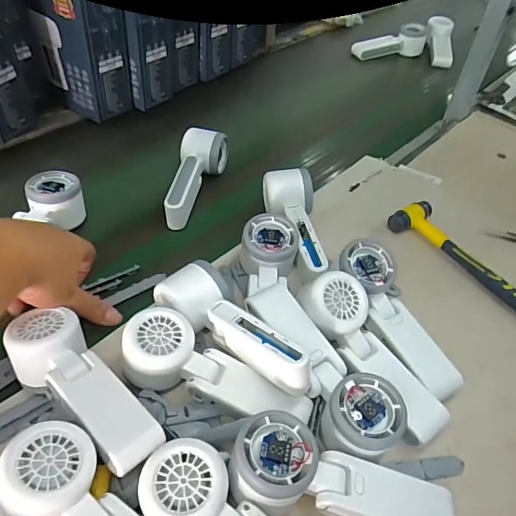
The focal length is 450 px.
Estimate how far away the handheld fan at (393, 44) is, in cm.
98.7
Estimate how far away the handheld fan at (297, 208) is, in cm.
51.2
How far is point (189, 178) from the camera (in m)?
0.552
